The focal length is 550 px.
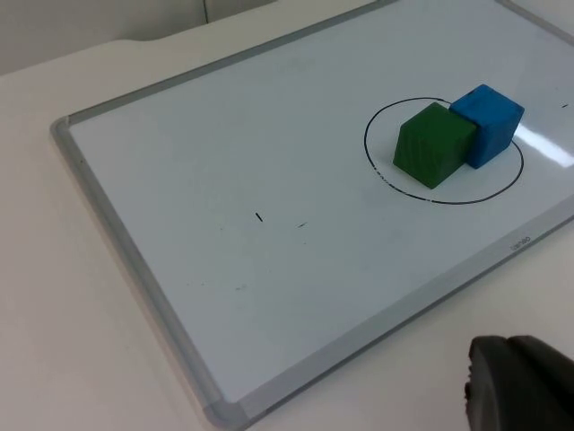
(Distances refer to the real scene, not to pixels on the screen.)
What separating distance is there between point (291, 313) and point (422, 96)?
12.16 inches

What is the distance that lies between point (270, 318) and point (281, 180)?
5.97 inches

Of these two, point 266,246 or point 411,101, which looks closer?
point 266,246

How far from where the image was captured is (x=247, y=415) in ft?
1.254

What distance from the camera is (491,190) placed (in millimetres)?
514

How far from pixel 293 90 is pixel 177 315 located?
303mm

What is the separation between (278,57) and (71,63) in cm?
24.7

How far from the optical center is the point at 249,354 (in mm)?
411

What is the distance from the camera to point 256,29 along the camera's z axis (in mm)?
706

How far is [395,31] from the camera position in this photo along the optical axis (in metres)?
0.691

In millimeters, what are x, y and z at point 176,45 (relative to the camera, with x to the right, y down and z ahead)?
(-142, -222, 684)

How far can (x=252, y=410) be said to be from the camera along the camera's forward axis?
1.260 ft

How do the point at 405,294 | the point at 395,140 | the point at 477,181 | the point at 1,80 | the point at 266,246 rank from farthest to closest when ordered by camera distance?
the point at 1,80 → the point at 395,140 → the point at 477,181 → the point at 266,246 → the point at 405,294

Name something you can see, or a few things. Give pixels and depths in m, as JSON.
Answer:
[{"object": "blue cube", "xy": [490, 124], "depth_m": 0.496}, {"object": "green cube", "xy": [433, 144], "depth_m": 0.483}]

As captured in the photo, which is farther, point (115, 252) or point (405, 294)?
point (115, 252)

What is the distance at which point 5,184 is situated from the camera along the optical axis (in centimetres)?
53.2

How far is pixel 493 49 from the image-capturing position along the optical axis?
66.1 cm

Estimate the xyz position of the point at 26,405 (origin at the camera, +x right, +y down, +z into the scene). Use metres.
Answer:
(-0.186, 0.126, 0.391)
